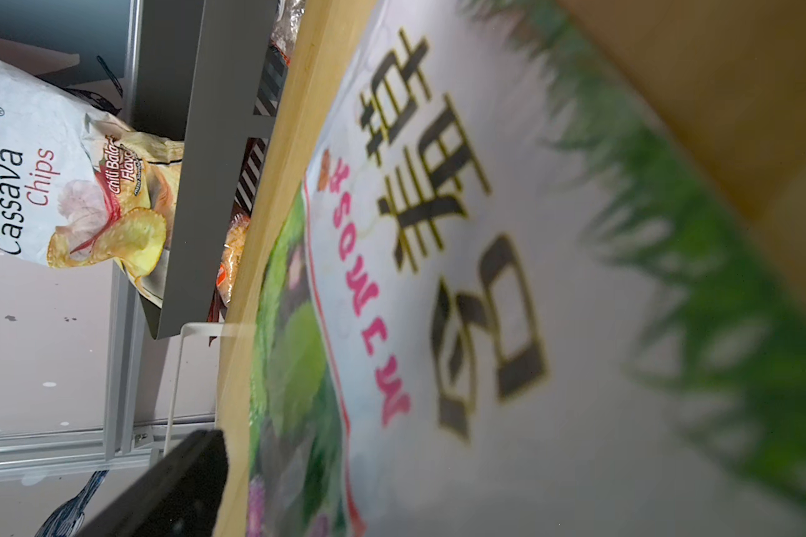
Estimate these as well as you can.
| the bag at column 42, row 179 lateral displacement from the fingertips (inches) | left 10.6 |
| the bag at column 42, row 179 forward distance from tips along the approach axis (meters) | 0.211 |
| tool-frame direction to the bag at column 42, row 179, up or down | down |
